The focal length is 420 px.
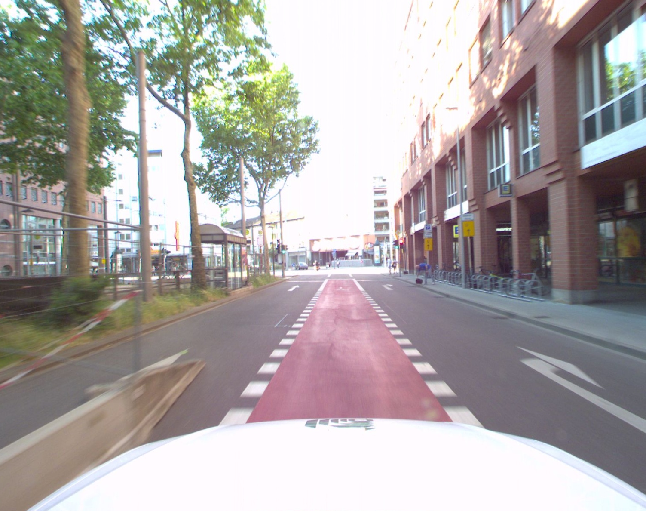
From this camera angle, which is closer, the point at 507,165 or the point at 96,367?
the point at 96,367

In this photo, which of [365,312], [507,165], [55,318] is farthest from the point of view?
[507,165]

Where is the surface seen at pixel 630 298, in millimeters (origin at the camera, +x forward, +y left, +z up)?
(12182, -9217, -1260)

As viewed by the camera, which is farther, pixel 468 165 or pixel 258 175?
pixel 258 175

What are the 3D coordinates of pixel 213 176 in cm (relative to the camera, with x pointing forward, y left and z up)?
(3492, 899, 650)

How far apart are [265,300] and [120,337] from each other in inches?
315

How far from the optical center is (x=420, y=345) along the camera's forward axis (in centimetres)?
741

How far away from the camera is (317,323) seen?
1034cm

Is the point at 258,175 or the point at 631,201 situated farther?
the point at 258,175

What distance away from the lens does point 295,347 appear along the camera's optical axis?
7.31 m

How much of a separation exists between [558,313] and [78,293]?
10948mm

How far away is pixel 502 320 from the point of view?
10242 millimetres

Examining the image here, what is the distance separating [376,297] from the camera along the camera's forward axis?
17.7 meters

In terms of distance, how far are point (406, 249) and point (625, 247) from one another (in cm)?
2546

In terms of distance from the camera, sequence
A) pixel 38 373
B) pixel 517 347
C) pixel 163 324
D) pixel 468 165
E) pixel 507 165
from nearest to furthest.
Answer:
pixel 38 373
pixel 517 347
pixel 163 324
pixel 507 165
pixel 468 165

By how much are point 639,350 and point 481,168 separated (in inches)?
566

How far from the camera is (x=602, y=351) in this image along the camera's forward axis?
6593 mm

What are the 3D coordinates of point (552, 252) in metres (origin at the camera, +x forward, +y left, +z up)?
(12.78, -7.17, 0.08)

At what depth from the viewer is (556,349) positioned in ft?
22.5

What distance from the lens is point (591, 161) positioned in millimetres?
10829

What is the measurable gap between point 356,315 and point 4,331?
7.78 meters

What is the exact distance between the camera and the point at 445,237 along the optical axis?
87.8 feet

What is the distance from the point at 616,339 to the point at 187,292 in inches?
524
